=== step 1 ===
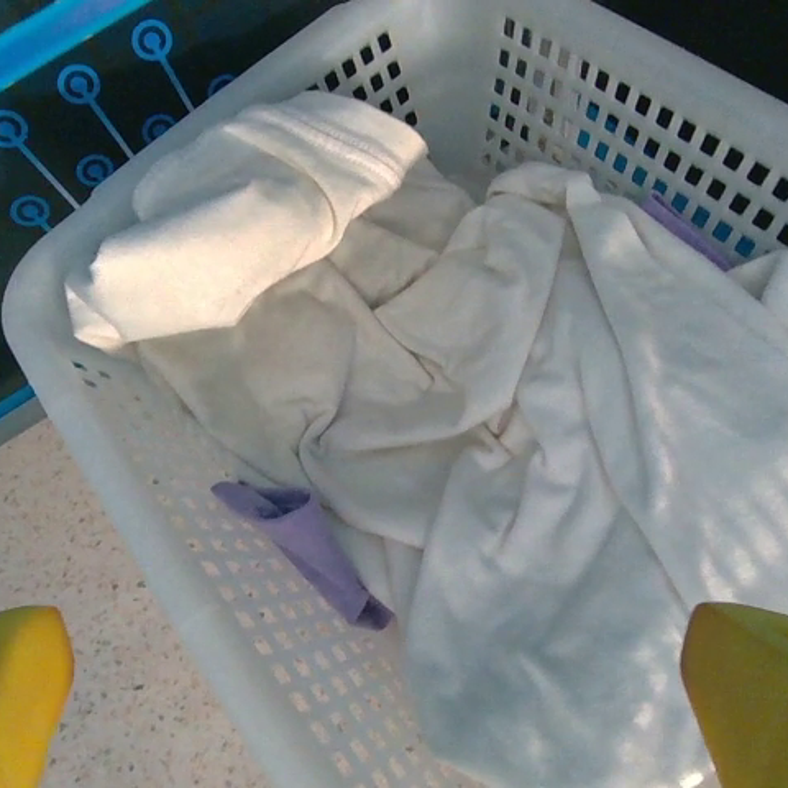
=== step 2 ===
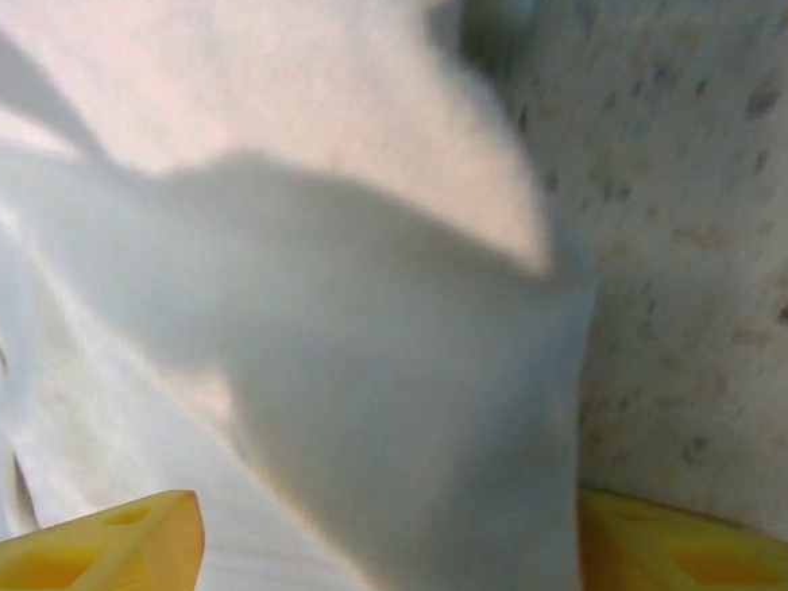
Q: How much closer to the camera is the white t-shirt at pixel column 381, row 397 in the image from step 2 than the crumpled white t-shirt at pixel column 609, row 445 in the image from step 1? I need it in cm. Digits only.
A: 13.2
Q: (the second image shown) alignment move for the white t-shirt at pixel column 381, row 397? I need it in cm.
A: right 0.1 and up 1.9
